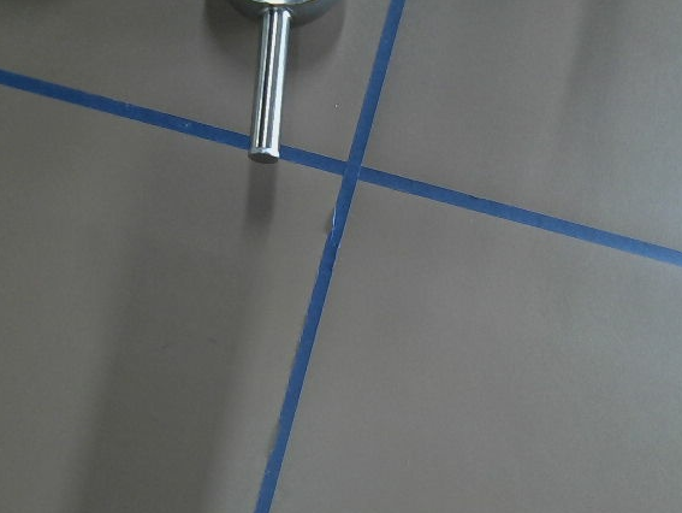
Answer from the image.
The distance between the camera and the surface at (147, 55) comes out to 39 centimetres.
As the crow flies, the surface at (374, 140) to the surface at (557, 145) is 13 centimetres.
As the crow flies, the surface at (416, 279) to the surface at (147, 55) is 24 centimetres.
From the viewpoint of this photo, the surface at (41, 222) is 38 centimetres away.
Looking through the camera, the surface at (374, 140) is about 39 centimetres away.
Measured point to point, the surface at (41, 222) and the surface at (553, 347) are 36 centimetres apart.
